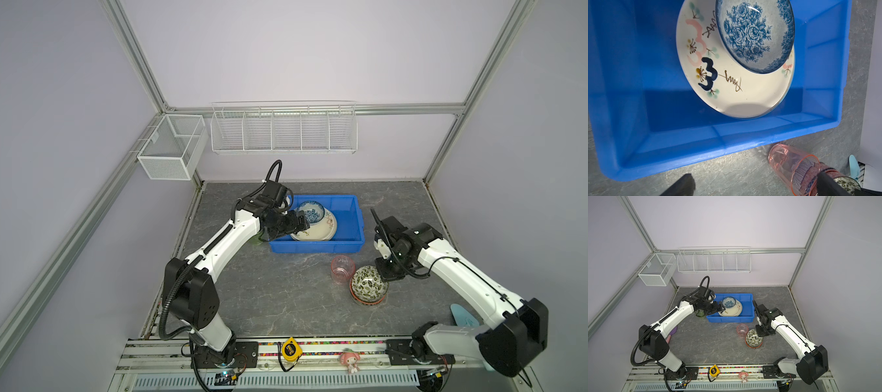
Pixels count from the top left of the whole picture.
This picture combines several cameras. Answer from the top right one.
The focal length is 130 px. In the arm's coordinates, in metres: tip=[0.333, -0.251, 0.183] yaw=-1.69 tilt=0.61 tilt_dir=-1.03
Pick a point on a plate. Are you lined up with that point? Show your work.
Plate: at (745, 96)
Spot straight below the gripper: (723, 147)
Offset right in the picture ≈ 0.058 m
Offset up in the picture ≈ 0.058 m
Picture right, in the arm's axes = (cos(yaw), sin(yaw)) = (cos(-1.69), sin(-1.69)) = (-0.119, -0.993)
Picture up, in the arm's axes = (-sin(yaw), cos(yaw)) = (0.993, -0.119)
Move = offset right × picture right + offset up × picture up = 0.058 × (-0.119, -0.993) + 0.058 × (0.993, -0.119) = (0.051, -0.064) m
New position = tip + move = (0.333, -0.251) + (0.051, -0.064) = (0.384, -0.315) m
Distance to move = √(0.051² + (-0.064)²) = 0.082 m
Lined up (within 0.02 m)? 0.082 ≥ 0.02, so no
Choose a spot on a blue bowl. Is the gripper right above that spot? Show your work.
Blue bowl: at (753, 35)
Spot straight below the gripper: (723, 147)
Offset right in the picture ≈ 0.067 m
Offset up in the picture ≈ 0.151 m
Picture right, in the arm's axes = (cos(yaw), sin(yaw)) = (cos(-1.69), sin(-1.69)) = (-0.119, -0.993)
Picture up, in the arm's axes = (-sin(yaw), cos(yaw)) = (0.993, -0.119)
Move = offset right × picture right + offset up × picture up = 0.067 × (-0.119, -0.993) + 0.151 × (0.993, -0.119) = (0.142, -0.085) m
New position = tip + move = (0.333, -0.251) + (0.142, -0.085) = (0.475, -0.336) m
Distance to move = √(0.142² + (-0.085)²) = 0.165 m
Lined up (within 0.02 m)? 0.165 ≥ 0.02, so no
